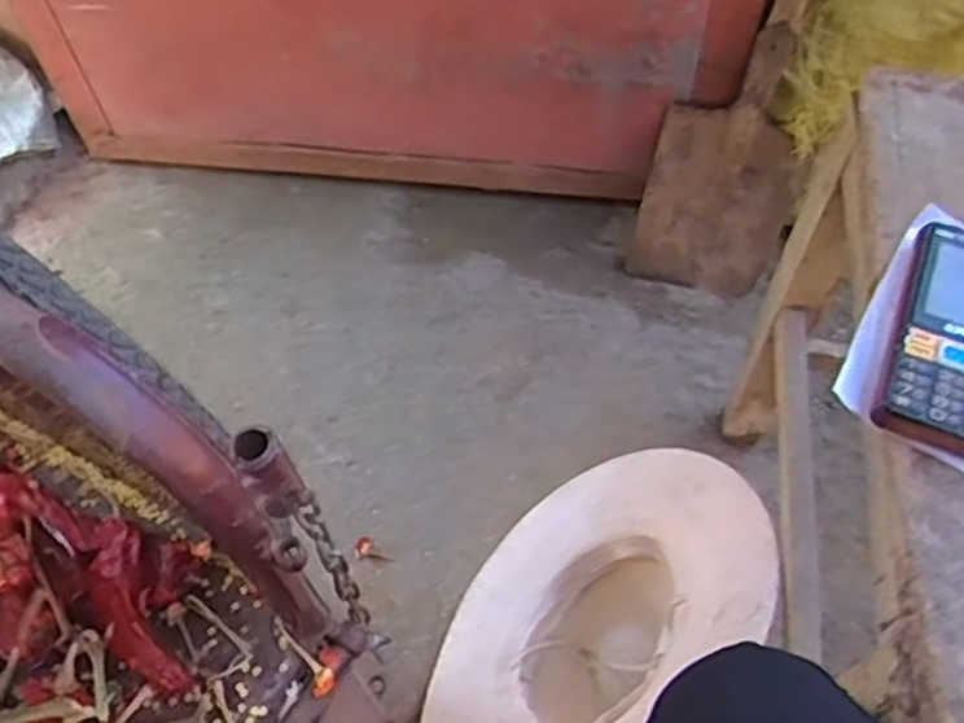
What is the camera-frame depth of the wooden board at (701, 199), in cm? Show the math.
Edges: (750, 104), (696, 287)
Actual size across the view ≈ 20.5 cm
Apparent size = √((750 - 696)² + (287 - 104)²) = 191 px
Focal length ≈ 880 px
Distance from the camera = focal length × actual size / apparent size = 880 × 20.5 / 191 = 94.5 cm
